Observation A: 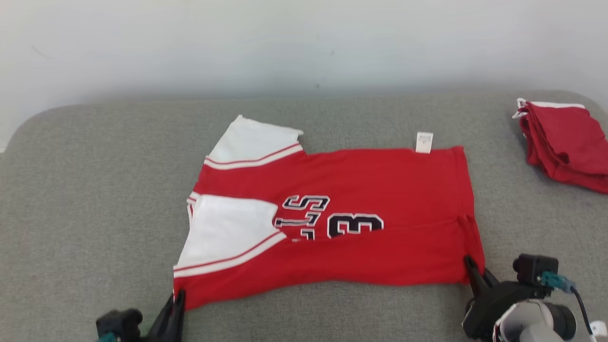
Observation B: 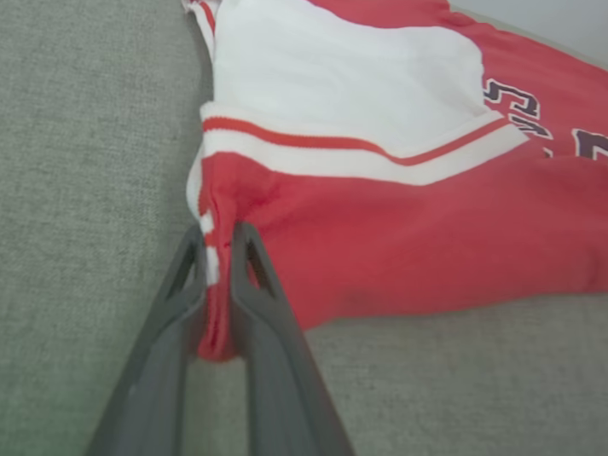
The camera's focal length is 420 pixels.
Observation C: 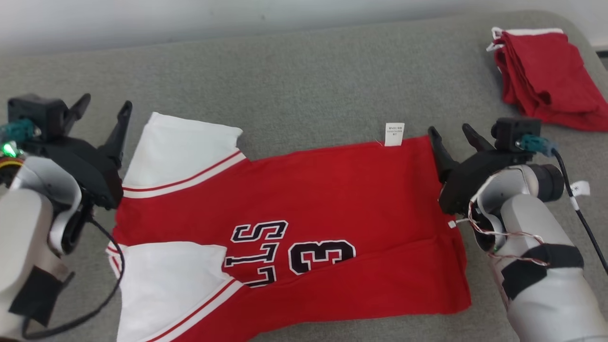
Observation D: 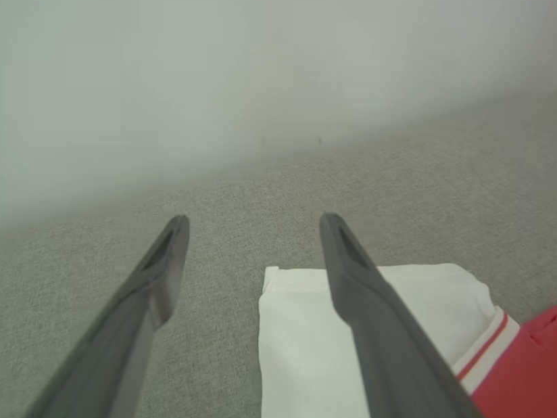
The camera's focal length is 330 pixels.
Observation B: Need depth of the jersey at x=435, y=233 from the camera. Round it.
16 cm.

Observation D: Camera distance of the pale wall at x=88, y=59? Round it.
32 cm.

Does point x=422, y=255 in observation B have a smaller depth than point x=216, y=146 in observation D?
Yes.

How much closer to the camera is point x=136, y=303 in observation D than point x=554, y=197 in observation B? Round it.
13 cm.

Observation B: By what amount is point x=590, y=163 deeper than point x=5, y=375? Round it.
14 cm.

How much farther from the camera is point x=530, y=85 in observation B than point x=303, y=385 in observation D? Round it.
11 cm.

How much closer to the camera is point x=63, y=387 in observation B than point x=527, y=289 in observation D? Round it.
13 cm.

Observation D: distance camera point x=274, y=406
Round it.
17 cm.

